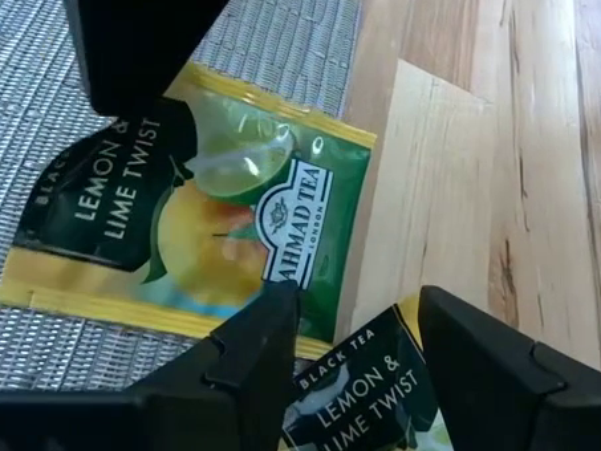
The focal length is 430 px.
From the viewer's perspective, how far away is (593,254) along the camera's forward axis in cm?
13.1

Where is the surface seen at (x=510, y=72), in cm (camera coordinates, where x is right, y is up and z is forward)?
(7.2, 5.3, 14.4)

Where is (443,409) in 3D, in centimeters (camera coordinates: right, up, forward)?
(3.0, -3.9, 8.8)

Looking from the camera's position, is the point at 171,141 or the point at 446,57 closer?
the point at 171,141

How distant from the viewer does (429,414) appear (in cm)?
9.7

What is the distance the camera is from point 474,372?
0.244 feet

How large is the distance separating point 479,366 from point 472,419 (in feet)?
0.036

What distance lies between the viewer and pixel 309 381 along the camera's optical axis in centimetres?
9.2

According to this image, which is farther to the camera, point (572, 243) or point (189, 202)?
point (572, 243)

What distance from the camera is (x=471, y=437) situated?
0.076 meters

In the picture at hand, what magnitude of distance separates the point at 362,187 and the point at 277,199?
0.077ft

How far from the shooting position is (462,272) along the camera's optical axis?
0.371ft

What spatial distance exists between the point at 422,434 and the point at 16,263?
91 mm

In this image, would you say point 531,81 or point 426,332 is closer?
point 426,332

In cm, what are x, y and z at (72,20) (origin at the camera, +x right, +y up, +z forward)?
(-3.9, 3.6, 7.7)

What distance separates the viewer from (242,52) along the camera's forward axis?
112 mm

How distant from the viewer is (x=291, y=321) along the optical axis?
90mm

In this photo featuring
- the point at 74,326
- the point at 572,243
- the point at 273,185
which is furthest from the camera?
the point at 572,243

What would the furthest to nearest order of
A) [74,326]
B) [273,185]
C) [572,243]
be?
[572,243]
[273,185]
[74,326]

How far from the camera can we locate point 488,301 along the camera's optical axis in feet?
0.371

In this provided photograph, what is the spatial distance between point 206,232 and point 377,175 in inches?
1.86

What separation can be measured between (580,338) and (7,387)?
139mm
